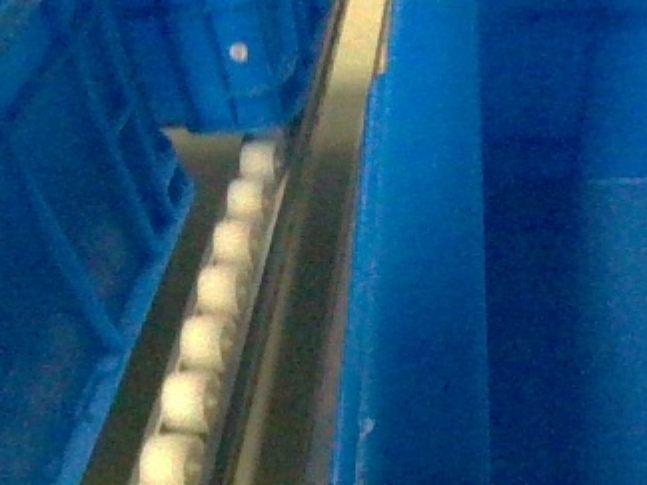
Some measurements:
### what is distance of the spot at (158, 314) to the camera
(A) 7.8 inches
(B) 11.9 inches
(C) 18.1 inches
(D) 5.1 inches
(C) 18.1 inches

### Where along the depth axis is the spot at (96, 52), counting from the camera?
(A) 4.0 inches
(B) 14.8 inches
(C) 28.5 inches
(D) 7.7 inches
(B) 14.8 inches

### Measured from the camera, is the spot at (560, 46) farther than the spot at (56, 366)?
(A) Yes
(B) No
(B) No

